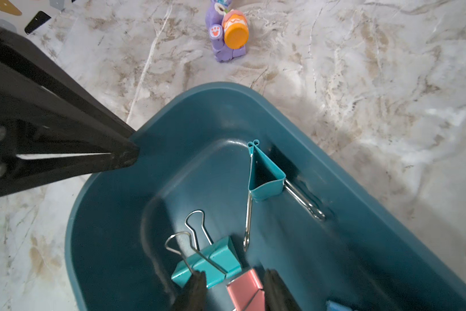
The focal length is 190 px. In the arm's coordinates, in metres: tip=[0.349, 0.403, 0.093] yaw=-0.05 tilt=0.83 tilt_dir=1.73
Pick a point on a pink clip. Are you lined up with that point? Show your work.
Pink clip: at (247, 296)
Where the gripper would land if lowered vertically: (254, 265)
Gap right in the image: about -0.003 m
Gap up in the image: about -0.018 m
Image right, in the arm's axes = (cos(yaw), sin(yaw)) = (cos(-0.05), sin(-0.05)) = (0.999, -0.050)
Image up, in the arm's axes = (-sin(yaw), cos(yaw)) = (0.050, 0.999)
Move = gap right * image right + gap up * image up = -0.003 * (0.999, -0.050) + (-0.018) * (0.050, 0.999) = (-0.004, -0.018) m
Goal = tip + move = (0.349, 0.403) + (-0.004, -0.018) = (0.345, 0.385) m
Length of the move = sqrt((-0.004)^2 + (-0.018)^2) = 0.018 m
Lined up (within 0.02 m)? 0.018 < 0.02, so yes
